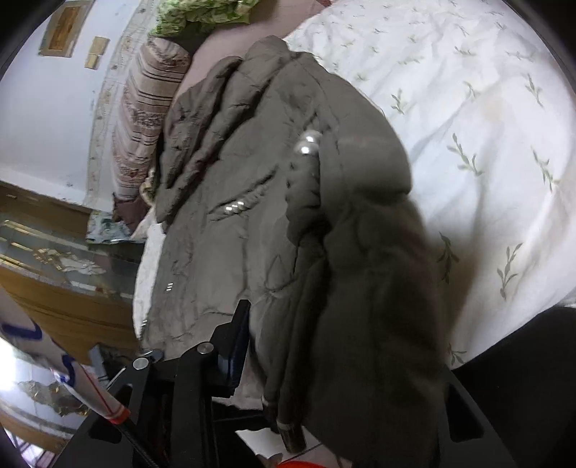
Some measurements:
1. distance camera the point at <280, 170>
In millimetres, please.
152 millimetres.
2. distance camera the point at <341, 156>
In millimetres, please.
98 millimetres.
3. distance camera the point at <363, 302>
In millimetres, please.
75 millimetres.
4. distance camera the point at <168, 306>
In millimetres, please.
299 millimetres.
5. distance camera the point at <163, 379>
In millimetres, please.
65 millimetres.
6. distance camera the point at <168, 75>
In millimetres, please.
478 millimetres.
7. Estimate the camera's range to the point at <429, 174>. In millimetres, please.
93 millimetres.
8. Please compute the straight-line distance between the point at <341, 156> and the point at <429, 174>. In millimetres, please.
49 millimetres.
